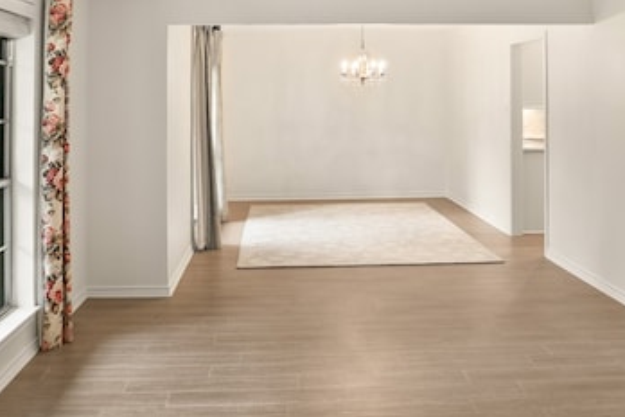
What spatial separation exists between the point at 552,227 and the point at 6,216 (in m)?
4.61

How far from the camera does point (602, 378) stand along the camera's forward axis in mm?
3947

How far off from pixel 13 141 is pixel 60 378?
1.43m

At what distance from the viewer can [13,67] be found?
456cm

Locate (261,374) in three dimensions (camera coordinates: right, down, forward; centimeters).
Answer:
(-27, 90, 418)

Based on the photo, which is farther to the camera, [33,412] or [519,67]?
[519,67]

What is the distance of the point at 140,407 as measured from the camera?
3790 mm

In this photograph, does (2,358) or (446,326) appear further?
(446,326)

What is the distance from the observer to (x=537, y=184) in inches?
331

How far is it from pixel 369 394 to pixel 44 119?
2492 mm

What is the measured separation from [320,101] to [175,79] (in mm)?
5784

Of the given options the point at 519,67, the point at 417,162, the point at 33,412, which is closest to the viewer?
the point at 33,412

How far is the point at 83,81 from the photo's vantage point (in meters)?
5.57

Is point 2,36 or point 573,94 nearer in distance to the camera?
point 2,36

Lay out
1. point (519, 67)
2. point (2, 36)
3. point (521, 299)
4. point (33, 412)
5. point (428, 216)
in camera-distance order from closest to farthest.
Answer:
point (33, 412), point (2, 36), point (521, 299), point (519, 67), point (428, 216)

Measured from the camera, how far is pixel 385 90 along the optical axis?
11728 millimetres

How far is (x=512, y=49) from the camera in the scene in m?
7.93

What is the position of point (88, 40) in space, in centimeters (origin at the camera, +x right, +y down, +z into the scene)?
(-166, -126, 563)

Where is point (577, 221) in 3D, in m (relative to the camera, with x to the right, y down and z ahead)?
(2.27, 0.12, 6.21)

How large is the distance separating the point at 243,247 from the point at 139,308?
7.87 ft

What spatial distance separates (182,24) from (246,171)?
20.6ft

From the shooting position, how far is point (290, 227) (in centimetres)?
914

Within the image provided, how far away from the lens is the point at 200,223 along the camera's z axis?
25.4 ft
